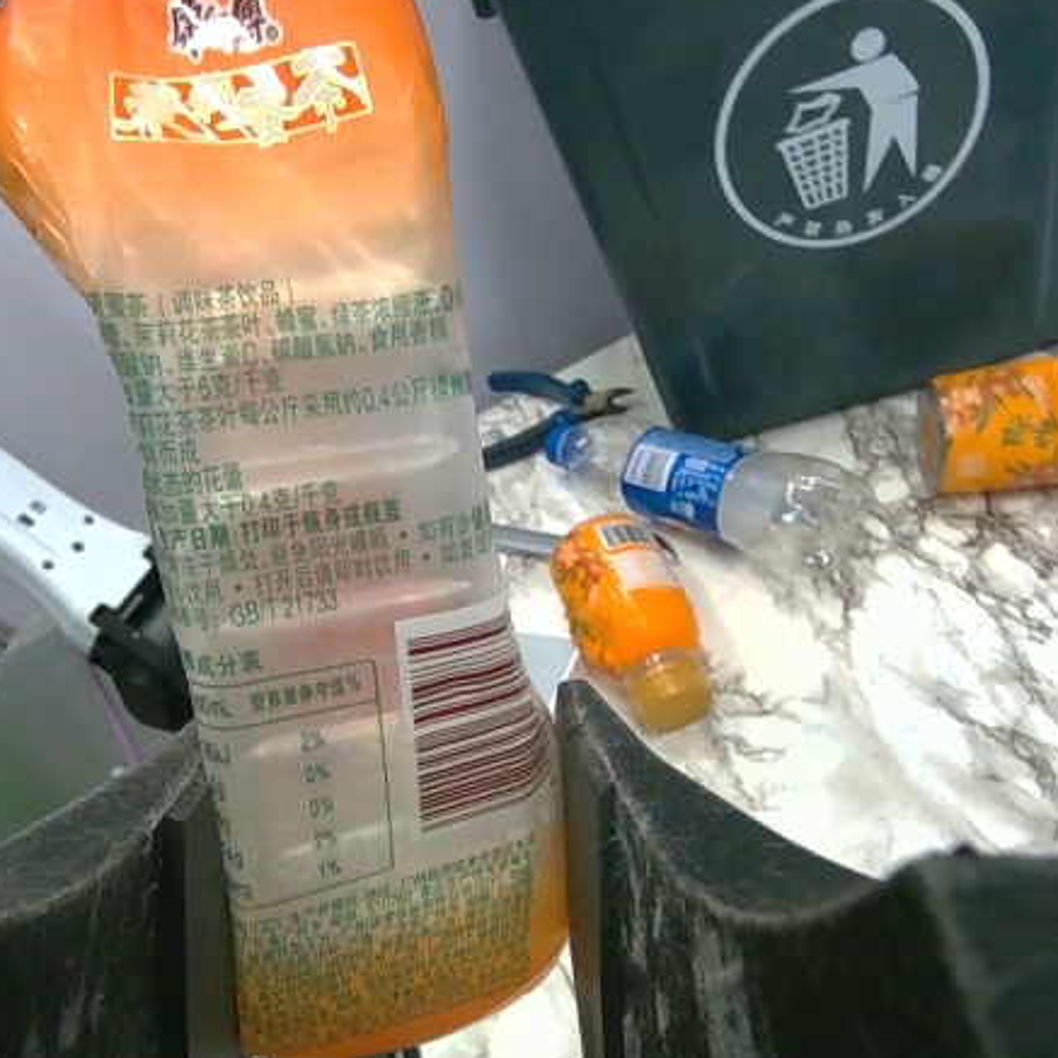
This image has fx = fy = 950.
Horizontal direction for moving the small orange bottle seen at <633, 618> to the orange juice bottle seen at <223, 156>? (left/right)
left
Given a 4 cm finger opening, is the small orange bottle seen at <633, 618> too wide? True or false?
true
If the robot picked up the small orange bottle seen at <633, 618>, which way would it have to carry it in the image to reach the bin seen at <843, 187>, down or up?
up
In the picture, would the orange juice bottle seen at <223, 156> be moved right or left to get to the bin seen at <843, 187>?
right
camera-relative depth of the small orange bottle seen at <633, 618> versus the orange juice bottle seen at <223, 156>: farther or closer?
farther
Direction in the image for moving the small orange bottle seen at <633, 618> to the orange juice bottle seen at <223, 156>? Answer up or down.
up
Camera-relative depth: does the bin seen at <843, 187> move closer or farther to get to the orange juice bottle seen at <223, 156>?
closer
